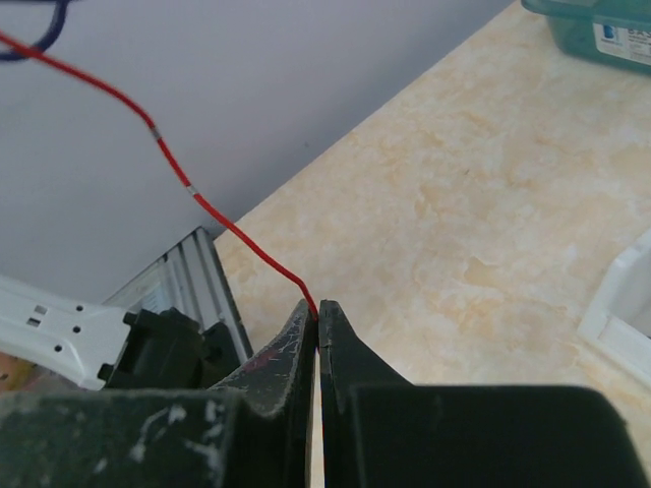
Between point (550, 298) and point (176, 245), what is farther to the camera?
point (176, 245)

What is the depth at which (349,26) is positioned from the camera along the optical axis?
0.616 metres

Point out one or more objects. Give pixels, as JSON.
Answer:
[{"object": "red cable", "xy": [176, 168]}]

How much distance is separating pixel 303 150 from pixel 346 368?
0.634m

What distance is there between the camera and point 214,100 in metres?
0.602

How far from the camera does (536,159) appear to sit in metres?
0.457

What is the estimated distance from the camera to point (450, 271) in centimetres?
43.3

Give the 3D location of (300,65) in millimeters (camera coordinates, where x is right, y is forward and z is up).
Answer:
(-35, 620, 251)

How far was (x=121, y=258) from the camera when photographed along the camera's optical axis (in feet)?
2.236

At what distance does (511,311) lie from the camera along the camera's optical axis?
38.0 centimetres

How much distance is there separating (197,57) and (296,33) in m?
0.135

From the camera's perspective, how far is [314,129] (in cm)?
68.2

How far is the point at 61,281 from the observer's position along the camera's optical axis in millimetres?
661

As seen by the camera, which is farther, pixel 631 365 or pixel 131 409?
pixel 631 365

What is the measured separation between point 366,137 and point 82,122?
370 millimetres

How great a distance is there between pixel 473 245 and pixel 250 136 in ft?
1.221

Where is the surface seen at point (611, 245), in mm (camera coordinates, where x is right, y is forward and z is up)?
(244, 368, -1)

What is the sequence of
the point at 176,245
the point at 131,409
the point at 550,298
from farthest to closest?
the point at 176,245, the point at 550,298, the point at 131,409
